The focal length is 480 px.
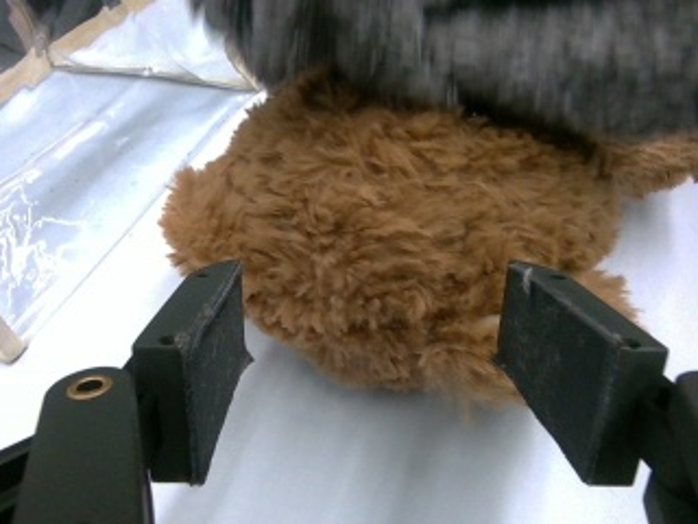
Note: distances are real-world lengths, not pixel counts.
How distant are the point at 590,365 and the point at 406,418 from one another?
0.417 ft

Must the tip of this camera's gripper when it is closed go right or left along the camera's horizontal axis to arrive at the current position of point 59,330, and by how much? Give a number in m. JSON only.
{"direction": "left", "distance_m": 0.143}

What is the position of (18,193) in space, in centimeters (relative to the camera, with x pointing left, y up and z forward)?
(20.8, 4.3, 28.8)

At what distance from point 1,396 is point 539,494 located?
22.0cm

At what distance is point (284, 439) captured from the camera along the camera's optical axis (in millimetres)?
180

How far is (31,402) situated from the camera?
0.642 ft

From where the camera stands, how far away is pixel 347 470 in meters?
0.172

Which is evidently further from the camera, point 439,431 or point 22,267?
point 22,267

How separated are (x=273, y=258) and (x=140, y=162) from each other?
0.709 feet

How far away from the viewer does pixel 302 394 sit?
0.193 m

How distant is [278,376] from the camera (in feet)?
0.652

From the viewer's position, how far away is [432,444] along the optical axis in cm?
17.7

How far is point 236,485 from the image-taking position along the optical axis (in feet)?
0.558

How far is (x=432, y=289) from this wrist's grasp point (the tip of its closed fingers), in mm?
16

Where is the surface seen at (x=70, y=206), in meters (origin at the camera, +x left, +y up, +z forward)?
(0.167, 0.033, 0.277)

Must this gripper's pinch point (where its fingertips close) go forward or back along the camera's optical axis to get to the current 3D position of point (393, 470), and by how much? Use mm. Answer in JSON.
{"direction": "forward", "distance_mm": 58}

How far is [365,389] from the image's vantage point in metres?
0.192

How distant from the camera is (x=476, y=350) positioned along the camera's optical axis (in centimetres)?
11.7

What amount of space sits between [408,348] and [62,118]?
340mm

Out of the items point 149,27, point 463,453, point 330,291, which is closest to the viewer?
point 330,291

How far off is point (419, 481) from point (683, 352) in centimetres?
12.1

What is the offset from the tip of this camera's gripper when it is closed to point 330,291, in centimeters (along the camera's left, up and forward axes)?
(1.0, 0.0, 1.0)

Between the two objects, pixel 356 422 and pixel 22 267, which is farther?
pixel 22 267

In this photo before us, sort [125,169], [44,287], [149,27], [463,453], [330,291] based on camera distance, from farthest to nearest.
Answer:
[149,27], [125,169], [44,287], [463,453], [330,291]

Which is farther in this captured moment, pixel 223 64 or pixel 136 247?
pixel 223 64

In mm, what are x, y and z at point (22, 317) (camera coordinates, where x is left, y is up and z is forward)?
(160, -27, 225)

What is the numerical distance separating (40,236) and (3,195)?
0.057 m
